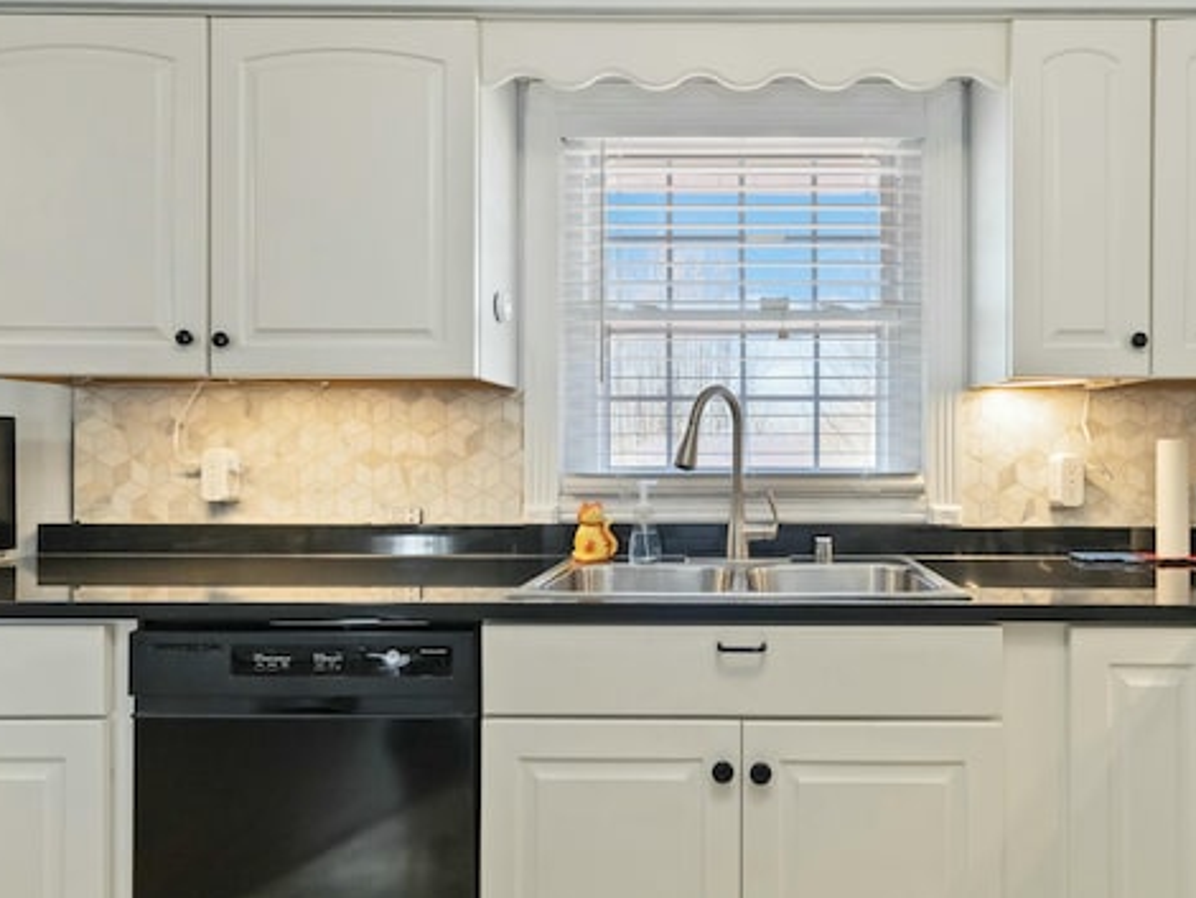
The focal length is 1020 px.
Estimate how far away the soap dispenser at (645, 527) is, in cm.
233.8
